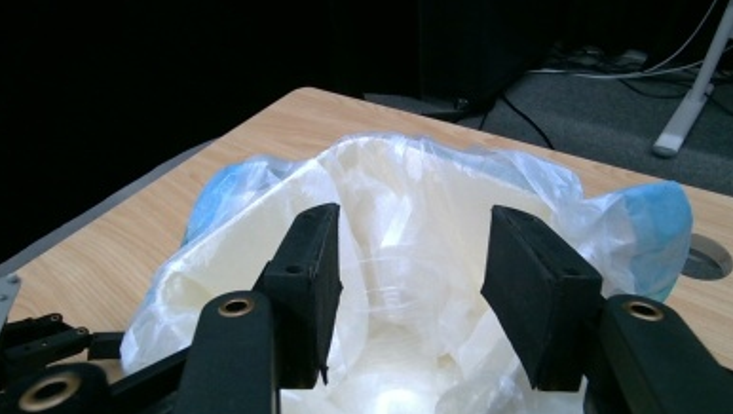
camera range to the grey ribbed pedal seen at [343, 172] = Not in this picture.
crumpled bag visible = Yes.
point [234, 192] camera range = 0.246 m.
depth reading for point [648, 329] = 0.061 m.
